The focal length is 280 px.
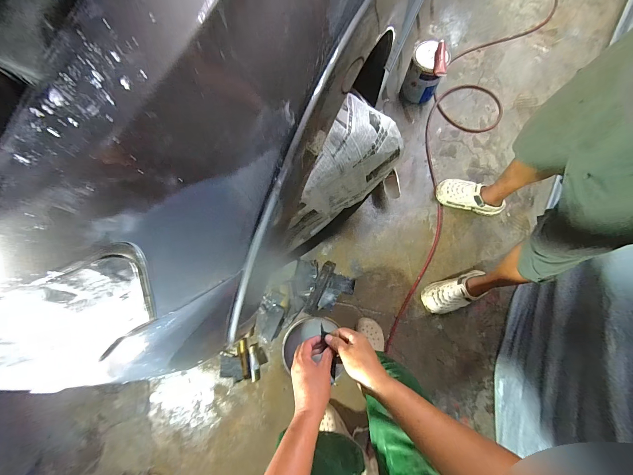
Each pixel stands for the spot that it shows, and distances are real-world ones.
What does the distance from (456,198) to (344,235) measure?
1.783 feet

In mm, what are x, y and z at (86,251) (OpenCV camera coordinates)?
(-238, 15, 289)

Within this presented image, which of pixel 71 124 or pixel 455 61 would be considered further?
pixel 455 61

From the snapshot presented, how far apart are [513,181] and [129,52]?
122.9cm

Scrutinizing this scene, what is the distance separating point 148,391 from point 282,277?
2.588 feet

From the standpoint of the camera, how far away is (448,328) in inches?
48.31

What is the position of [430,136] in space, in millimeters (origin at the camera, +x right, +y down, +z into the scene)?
(583, -517, 1425)

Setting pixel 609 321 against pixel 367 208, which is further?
pixel 367 208

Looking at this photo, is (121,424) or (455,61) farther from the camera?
(455,61)

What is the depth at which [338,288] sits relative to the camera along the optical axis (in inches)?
49.91

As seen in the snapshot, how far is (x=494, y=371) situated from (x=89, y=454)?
5.934ft

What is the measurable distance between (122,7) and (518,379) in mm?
1463

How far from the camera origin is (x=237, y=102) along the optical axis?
1.000ft

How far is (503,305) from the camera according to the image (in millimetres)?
1208

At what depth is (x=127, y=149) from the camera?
10.19 inches

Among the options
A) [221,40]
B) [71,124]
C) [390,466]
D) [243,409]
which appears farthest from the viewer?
[243,409]

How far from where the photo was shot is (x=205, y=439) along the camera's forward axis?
47.12 inches

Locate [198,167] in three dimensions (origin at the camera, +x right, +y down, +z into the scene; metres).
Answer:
(-0.129, -0.077, 0.303)

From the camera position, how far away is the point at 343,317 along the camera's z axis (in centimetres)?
124.8

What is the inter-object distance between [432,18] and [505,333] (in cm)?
178.4

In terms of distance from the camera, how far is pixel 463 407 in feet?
3.824

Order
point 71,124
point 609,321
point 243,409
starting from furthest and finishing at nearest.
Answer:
point 243,409 → point 609,321 → point 71,124

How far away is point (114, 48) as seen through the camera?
0.239 metres
